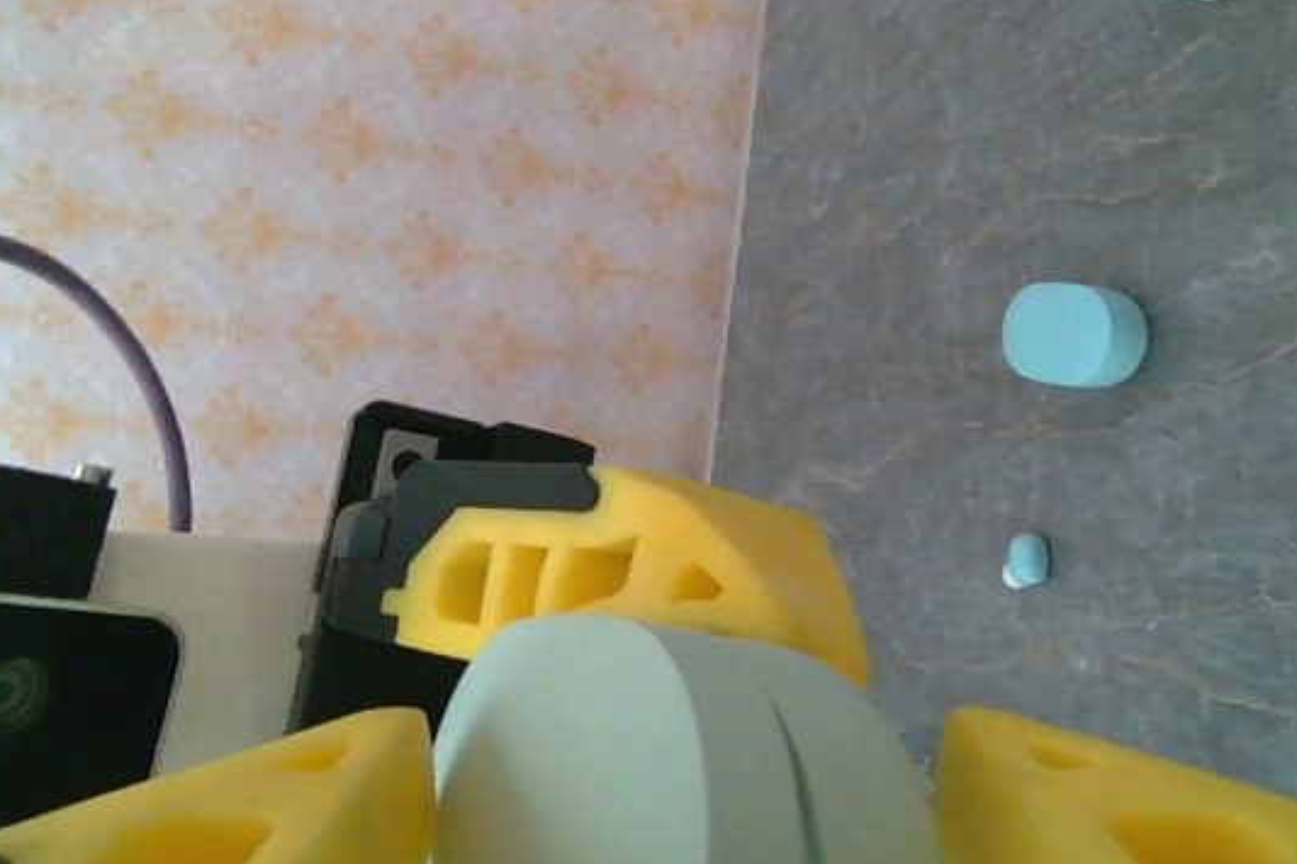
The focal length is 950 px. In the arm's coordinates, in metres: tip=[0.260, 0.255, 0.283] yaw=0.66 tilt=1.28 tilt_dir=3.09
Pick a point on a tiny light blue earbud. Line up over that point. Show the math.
Tiny light blue earbud: at (1025, 570)
Spot straight below the gripper: (685, 751)
Error right in the image ≈ -0.235 m (measured in the arm's xy plane; from this camera angle, the point appears right of the landing spot)
Error up in the image ≈ 0.029 m
Image right, in the arm's axes = (cos(yaw), sin(yaw)) = (cos(0.66), sin(0.66)) = (0.790, 0.613)
Image up, in the arm's axes = (-sin(yaw), cos(yaw)) = (-0.613, 0.790)
Move = error right · image right + error up · image up = -0.235 · (0.790, 0.613) + 0.029 · (-0.613, 0.790) = (-0.203, -0.121) m
New position = tip + move = (0.260, 0.255) + (-0.203, -0.121) = (0.057, 0.134) m
Distance to move = √((-0.203)² + (-0.121)²) = 0.236 m
Lined up to begin with (within 0.02 m)? 0.236 ≥ 0.02, so no
